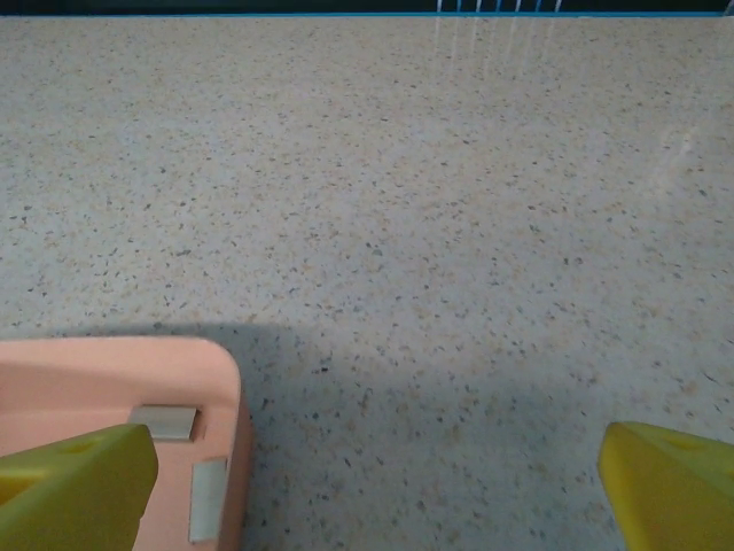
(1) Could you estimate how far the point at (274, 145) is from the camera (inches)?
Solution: That's 11.4 inches.
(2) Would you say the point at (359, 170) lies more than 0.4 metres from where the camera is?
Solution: nope
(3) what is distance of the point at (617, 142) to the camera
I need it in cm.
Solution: It's roughly 28.1 centimetres from the lens.
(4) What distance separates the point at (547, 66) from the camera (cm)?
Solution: Depth: 34.1 centimetres.
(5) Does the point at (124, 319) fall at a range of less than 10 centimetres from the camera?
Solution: nope
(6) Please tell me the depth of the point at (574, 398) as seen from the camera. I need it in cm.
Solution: That's 18.0 centimetres.
